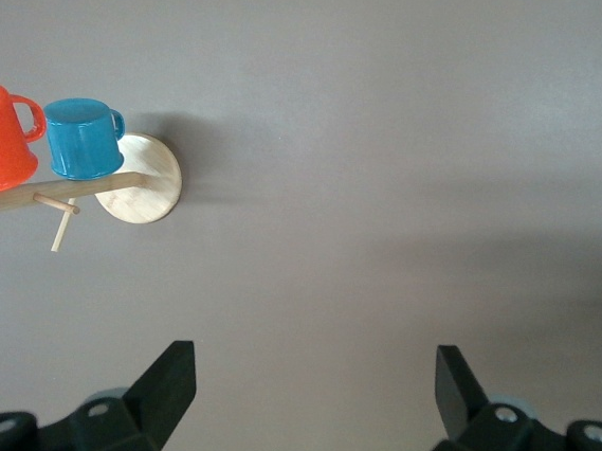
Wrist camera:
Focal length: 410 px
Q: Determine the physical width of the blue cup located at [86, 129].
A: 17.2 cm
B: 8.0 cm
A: B
